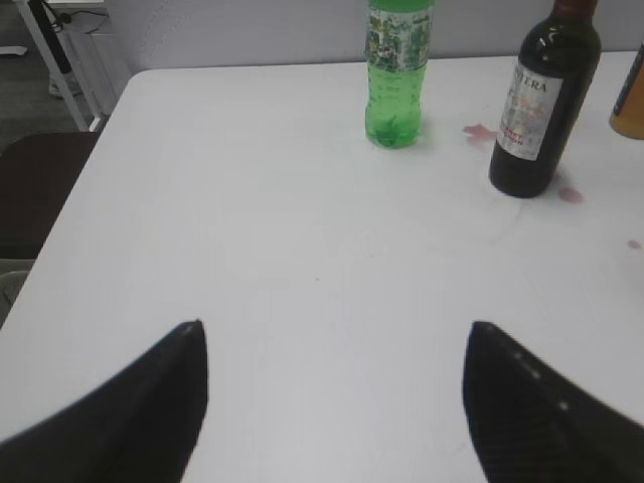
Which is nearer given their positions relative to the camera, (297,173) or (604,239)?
(604,239)

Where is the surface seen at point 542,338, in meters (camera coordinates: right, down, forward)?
(0.177, 0.091, 0.404)

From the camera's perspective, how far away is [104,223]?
1.698ft

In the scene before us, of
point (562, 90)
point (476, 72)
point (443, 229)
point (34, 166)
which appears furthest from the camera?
point (34, 166)

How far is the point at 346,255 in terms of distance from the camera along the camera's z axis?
47.4 centimetres

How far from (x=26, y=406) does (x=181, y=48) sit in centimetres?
51.7

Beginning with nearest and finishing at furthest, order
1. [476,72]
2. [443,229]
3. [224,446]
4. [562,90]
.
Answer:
[224,446], [562,90], [443,229], [476,72]

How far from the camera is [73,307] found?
44.6cm

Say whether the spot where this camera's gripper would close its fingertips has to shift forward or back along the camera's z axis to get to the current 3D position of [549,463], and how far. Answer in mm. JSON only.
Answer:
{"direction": "back", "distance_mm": 41}

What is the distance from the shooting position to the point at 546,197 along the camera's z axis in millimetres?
516

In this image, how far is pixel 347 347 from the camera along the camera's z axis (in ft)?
1.334

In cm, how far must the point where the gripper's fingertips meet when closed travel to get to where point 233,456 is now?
27.4

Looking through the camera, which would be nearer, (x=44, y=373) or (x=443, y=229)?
(x=44, y=373)

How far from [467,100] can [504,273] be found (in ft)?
0.936

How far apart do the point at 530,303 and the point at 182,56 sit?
579 mm

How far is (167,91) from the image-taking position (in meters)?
0.692

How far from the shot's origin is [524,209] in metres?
0.506

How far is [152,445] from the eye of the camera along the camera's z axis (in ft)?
0.289

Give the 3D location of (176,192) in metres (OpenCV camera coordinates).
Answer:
(-0.164, -0.038, 0.547)

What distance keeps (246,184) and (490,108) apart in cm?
32.6

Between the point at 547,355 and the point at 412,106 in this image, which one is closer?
the point at 547,355

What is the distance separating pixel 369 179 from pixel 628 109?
0.302m

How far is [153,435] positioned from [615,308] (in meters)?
0.433

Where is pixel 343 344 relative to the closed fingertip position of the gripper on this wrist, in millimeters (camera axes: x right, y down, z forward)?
(13, 65, 288)

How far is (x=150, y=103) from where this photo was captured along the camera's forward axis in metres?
0.674

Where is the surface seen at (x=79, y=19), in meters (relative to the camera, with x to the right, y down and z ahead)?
(-0.643, -0.545, 1.307)

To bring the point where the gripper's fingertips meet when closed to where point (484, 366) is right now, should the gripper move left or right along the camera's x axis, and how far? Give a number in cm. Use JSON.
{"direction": "right", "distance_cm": 3.2}
